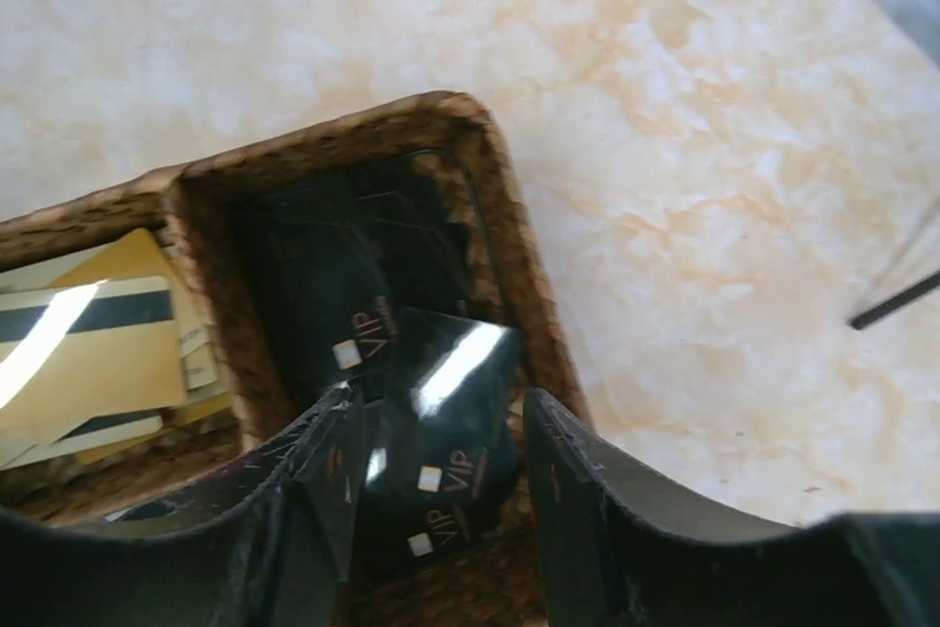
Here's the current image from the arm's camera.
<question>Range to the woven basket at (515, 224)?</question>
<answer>19.7 cm</answer>
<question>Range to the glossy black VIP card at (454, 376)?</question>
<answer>24.2 cm</answer>
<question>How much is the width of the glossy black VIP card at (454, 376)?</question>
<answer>5.4 cm</answer>
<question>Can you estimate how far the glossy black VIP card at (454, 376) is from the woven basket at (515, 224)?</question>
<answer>7.5 cm</answer>
